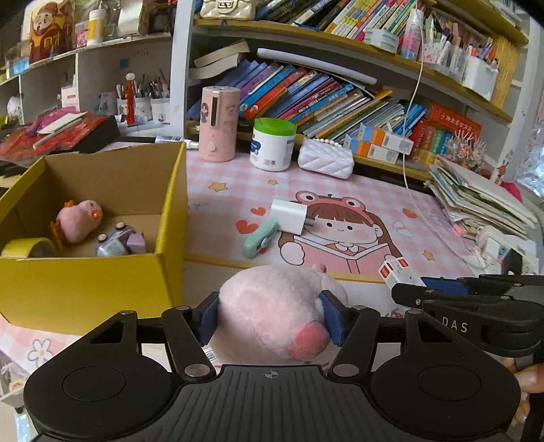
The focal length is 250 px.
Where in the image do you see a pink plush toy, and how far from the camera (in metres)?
[272, 309], 0.121 metres

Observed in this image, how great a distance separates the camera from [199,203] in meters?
0.419

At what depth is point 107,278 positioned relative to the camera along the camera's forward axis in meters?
0.154

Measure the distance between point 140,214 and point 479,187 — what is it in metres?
0.669

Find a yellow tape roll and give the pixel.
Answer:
[27, 246]

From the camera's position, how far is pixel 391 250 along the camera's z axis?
1.309 feet

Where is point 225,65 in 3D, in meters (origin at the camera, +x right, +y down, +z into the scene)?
(-0.117, -0.419, 0.521)

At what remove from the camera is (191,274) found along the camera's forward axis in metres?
0.299

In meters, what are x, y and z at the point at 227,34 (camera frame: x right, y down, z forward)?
(-0.126, -0.551, 0.527)

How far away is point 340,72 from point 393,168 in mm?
296

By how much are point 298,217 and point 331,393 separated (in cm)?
32.4

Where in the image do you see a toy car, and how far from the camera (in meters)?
(119, 239), 0.266 meters

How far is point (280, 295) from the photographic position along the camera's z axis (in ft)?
0.413

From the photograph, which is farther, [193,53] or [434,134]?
[434,134]

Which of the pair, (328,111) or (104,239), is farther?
(328,111)

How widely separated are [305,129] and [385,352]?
603 millimetres

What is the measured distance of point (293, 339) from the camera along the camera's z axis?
11.4 centimetres

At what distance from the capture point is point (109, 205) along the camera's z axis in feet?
1.113

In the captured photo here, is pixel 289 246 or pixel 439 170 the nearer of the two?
pixel 289 246

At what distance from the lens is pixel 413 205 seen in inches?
21.72

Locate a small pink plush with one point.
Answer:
(78, 221)

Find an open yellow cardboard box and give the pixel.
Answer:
[85, 285]
